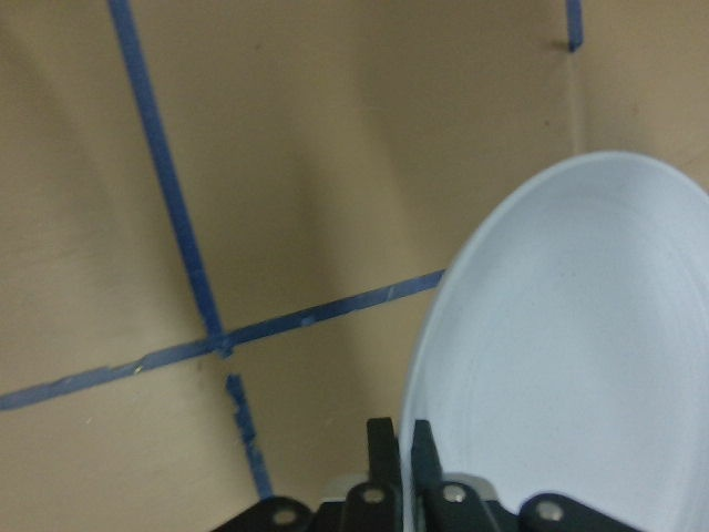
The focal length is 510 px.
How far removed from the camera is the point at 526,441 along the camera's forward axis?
18.0 cm

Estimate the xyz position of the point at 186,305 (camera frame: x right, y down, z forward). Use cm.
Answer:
(-9.8, 2.1, 29.6)

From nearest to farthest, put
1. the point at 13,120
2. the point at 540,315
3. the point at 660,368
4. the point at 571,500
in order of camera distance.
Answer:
the point at 571,500 → the point at 540,315 → the point at 660,368 → the point at 13,120

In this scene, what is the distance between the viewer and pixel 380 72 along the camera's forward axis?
285mm

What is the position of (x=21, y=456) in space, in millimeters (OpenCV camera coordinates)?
(-195, 109, 297)

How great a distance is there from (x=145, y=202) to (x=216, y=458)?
163mm

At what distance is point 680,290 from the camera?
0.654 ft

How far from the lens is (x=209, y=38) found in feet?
0.87

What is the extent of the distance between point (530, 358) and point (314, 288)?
0.16 meters

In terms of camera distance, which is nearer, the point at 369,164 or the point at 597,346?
the point at 597,346

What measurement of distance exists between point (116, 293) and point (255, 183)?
9.8 centimetres

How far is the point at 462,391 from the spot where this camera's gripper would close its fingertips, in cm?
2.9

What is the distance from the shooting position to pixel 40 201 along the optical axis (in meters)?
0.27

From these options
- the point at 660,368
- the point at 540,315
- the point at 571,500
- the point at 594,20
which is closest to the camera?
the point at 571,500

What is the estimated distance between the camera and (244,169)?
0.930ft

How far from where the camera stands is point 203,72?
0.27m

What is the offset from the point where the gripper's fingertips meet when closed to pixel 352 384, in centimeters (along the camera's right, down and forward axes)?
(-1.5, 1.7, 16.9)

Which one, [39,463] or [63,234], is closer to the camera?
[63,234]

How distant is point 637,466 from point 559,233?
103 millimetres

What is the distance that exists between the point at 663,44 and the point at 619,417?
0.24 meters

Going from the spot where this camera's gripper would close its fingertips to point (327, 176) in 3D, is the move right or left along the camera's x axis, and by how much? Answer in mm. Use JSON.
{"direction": "left", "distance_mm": 30}

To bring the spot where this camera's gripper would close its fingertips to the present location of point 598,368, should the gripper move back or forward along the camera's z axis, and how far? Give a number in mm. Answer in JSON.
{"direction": "forward", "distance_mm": 28}

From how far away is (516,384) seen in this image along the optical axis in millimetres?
176

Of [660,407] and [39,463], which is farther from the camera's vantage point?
[39,463]

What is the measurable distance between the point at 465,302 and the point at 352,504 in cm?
7.5

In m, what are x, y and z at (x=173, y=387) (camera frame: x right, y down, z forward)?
(-0.110, 0.071, 0.306)

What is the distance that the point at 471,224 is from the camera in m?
0.32
